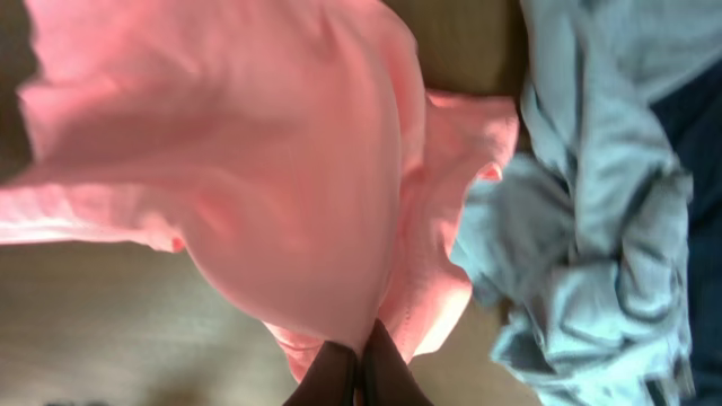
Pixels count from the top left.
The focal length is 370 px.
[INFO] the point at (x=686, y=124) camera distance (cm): 24.4
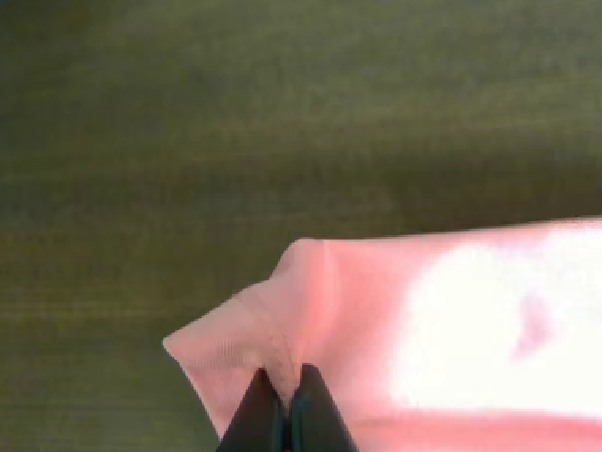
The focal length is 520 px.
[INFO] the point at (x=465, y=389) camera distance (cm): 14.5
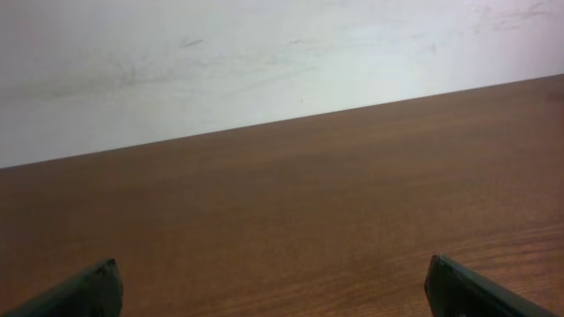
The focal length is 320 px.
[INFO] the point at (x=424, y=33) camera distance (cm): 60.0
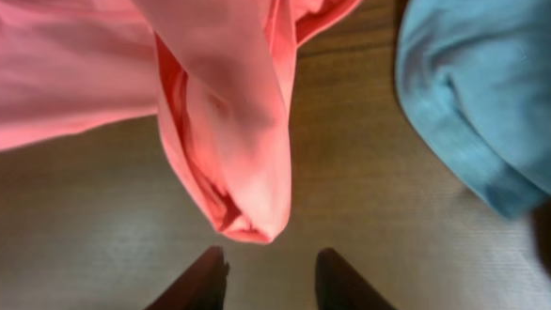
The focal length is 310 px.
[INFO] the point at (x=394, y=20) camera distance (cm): 15.9
